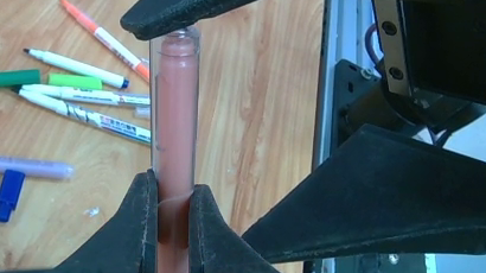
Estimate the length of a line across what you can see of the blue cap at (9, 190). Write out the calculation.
Real size ~ 3.3 cm
Endpoints: (1, 221), (15, 171)
Size in the image = sqrt((15 - 1)**2 + (221 - 171)**2) = 52 px
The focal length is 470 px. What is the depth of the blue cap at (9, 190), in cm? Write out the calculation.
Depth = focal length * real size / size in the image = 470 * 3.3 / 52 = 29.8 cm
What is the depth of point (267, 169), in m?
0.407
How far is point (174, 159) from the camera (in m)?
0.125
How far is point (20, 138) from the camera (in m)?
0.330
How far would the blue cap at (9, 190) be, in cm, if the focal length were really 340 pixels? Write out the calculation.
Depth = focal length * real size / size in the image = 340 * 3.3 / 52 = 21.6 cm
